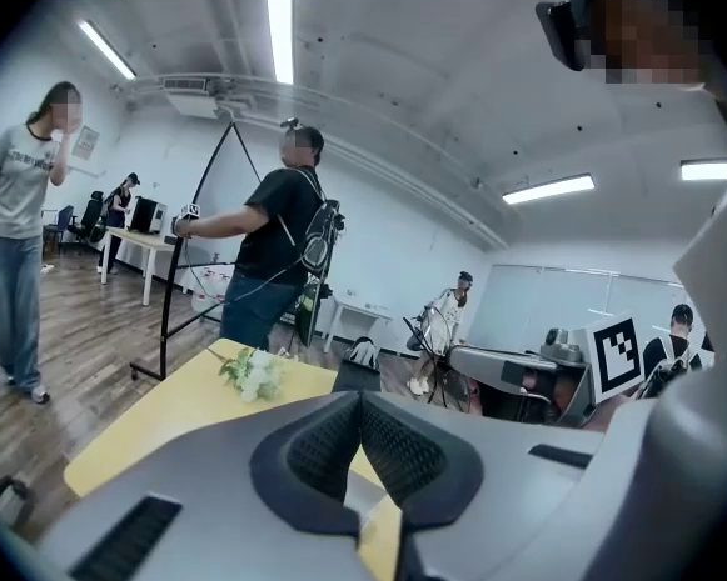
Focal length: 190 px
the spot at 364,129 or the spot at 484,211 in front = The spot at 364,129
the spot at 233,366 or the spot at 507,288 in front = The spot at 233,366
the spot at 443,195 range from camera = 3.28 meters
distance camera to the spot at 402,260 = 3.76 meters
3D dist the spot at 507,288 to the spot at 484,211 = 1.83 meters
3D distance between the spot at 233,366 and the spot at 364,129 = 4.13 meters
